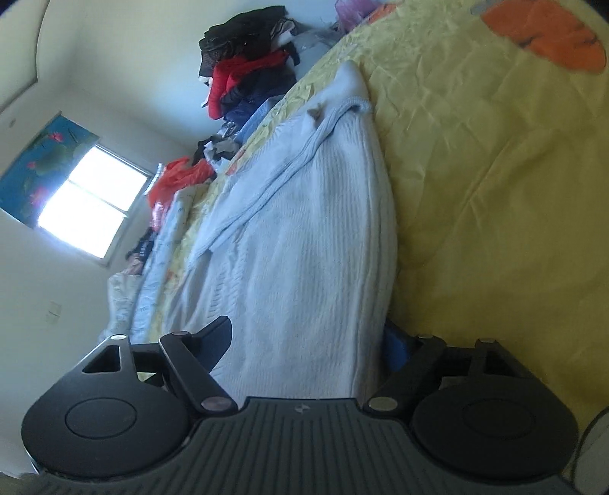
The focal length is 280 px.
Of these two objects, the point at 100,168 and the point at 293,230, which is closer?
the point at 293,230

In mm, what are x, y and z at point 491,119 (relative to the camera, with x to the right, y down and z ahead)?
(115, -84, 130)

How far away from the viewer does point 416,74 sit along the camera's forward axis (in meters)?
0.218

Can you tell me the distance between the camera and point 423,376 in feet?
0.221

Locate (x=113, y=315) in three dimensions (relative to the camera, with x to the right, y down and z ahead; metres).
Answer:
(-0.727, 0.225, 0.915)

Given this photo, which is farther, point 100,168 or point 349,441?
point 100,168

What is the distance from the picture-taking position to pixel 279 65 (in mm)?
1561

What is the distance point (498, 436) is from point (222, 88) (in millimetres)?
2001

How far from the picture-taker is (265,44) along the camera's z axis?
5.041 feet

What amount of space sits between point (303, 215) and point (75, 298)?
2.394 m

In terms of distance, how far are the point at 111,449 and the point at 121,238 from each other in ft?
8.740

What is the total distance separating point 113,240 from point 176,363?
262.9cm

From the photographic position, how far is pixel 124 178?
234.8 cm

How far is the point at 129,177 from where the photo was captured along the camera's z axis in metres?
2.384

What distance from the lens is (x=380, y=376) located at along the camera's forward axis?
122 mm

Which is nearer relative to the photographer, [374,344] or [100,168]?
[374,344]

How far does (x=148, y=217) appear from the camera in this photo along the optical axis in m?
2.370

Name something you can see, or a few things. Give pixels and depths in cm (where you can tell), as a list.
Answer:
- window [88, 205]
- sweater [304, 243]: 24.0 cm
